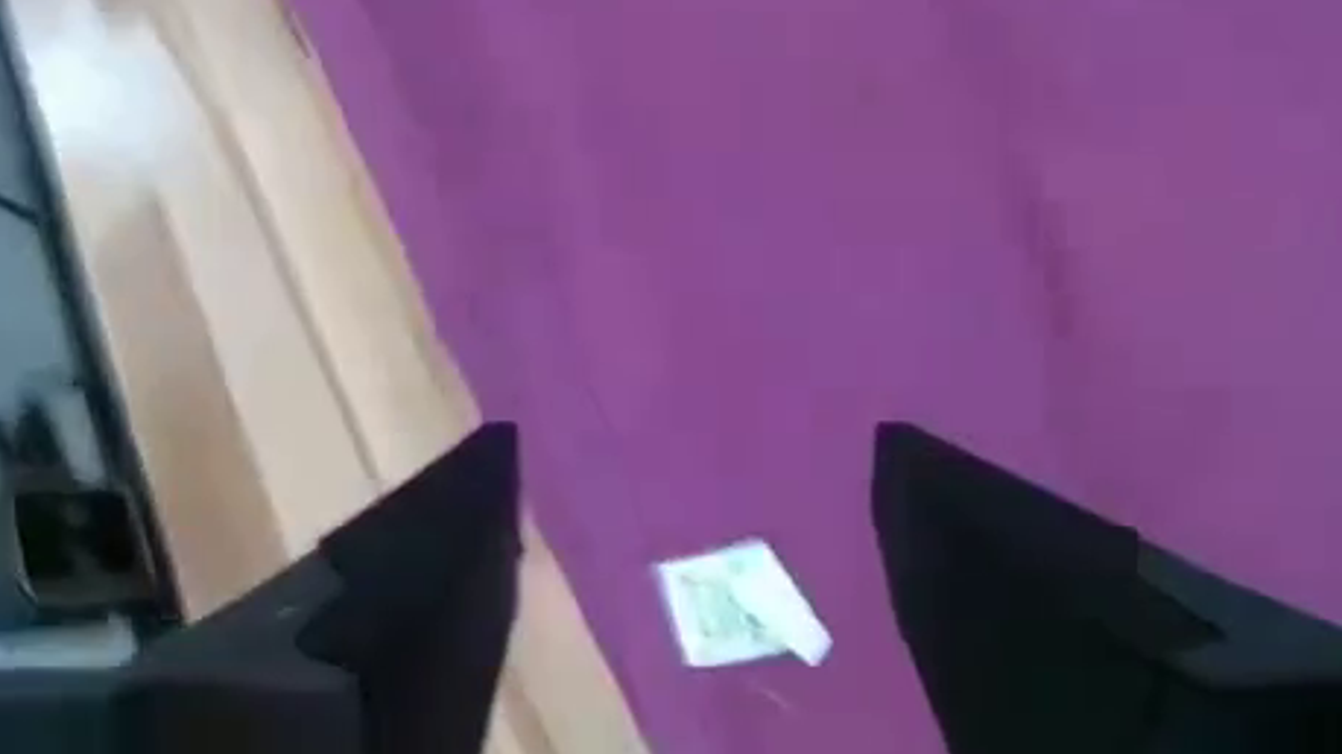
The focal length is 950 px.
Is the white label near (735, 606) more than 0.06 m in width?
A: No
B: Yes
A
